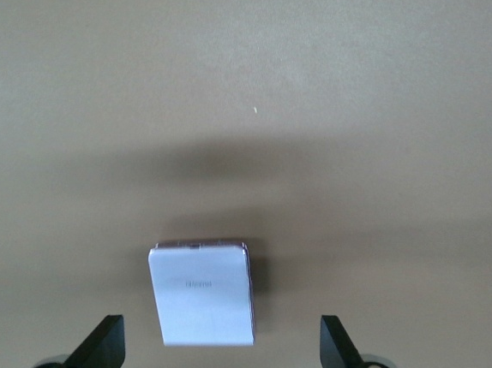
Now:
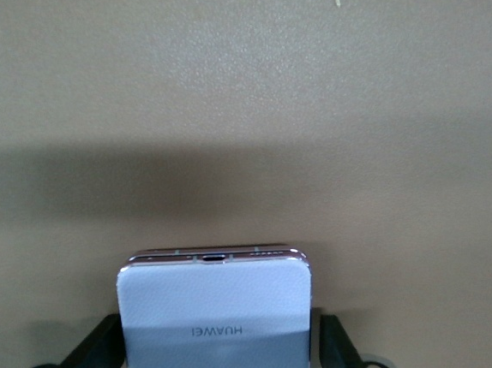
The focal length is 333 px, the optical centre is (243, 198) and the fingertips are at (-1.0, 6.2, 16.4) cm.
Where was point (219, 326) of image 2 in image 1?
[199, 281]
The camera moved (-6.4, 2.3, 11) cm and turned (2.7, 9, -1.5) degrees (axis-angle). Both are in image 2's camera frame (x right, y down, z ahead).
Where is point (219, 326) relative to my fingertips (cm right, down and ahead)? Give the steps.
Match in image 1: (199, 281)
Lens distortion: small
Corrected for the turn = (199, 281) rotated by (-2.7, -9, 1.5) degrees = (141, 299)
Shift in x = 141 − 219 = -78 px
Pixels from centre = 141 − 243 = -102 px
Depth = (focal length × move right − pixels from centre × move ahead) ÷ shift = (333 × (-6.4) − (-102) × 11) ÷ (-78) = (-2131.2 − (-1122)) ÷ (-78) = -1009.2 ÷ (-78) = 12.9 cm
Right of the camera = (x − centre x) × depth ÷ focal length = (219 − 243) × 12.9 ÷ 333 = -0.9 cm
Down from the camera = (y − centre y) × depth ÷ focal length = (326 − 198) × 12.9 ÷ 333 = 5.0 cm
Offset = (right, down, depth) − fingertips = (-0.9, 5.0, 12.9) − (-1.0, 6.2, 16.4) = (0.1, -1.2, -3.5) cm
Between the fingers? maybe
